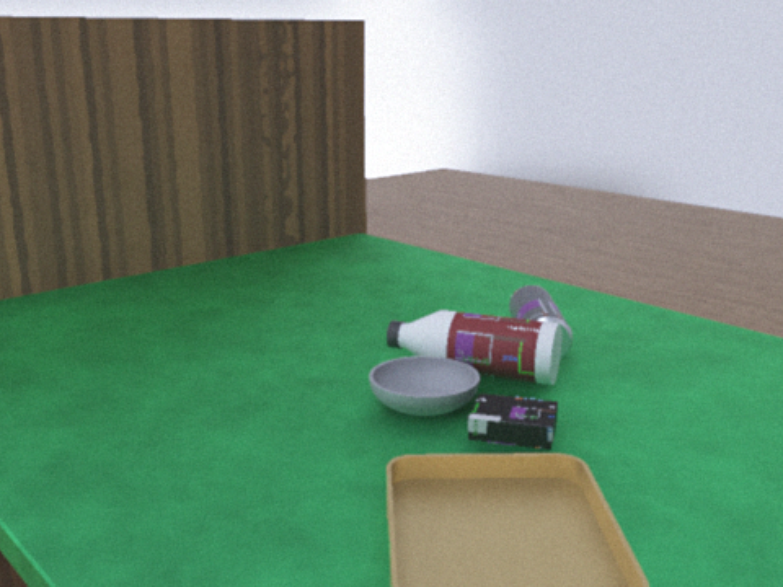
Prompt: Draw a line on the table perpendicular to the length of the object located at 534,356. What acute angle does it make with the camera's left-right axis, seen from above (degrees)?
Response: 70

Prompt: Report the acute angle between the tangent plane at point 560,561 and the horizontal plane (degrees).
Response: 0

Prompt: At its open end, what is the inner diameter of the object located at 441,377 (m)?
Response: 0.099

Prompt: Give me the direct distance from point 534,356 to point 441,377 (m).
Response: 0.095

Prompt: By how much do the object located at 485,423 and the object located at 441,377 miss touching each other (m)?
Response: 0.005

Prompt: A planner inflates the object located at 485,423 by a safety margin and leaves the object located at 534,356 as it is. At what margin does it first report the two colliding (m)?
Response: 0.068

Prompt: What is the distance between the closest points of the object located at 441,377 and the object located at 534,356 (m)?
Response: 0.012

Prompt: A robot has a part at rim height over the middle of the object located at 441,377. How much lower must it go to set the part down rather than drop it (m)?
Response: 0.026

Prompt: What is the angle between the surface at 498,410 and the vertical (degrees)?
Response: 90

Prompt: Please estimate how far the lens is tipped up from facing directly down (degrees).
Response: 74

